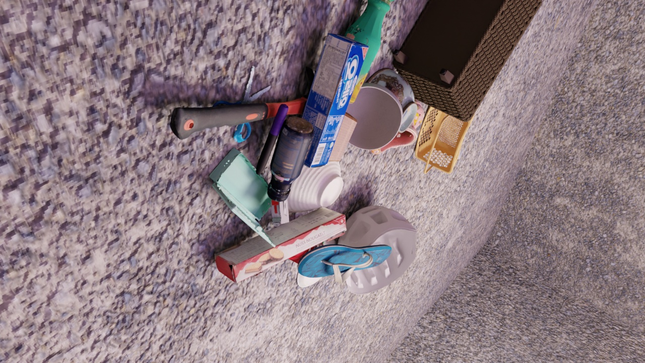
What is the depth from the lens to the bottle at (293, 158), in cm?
79.6
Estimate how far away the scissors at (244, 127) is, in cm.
71.7
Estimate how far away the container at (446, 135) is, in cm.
133.3
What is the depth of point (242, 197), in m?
0.777
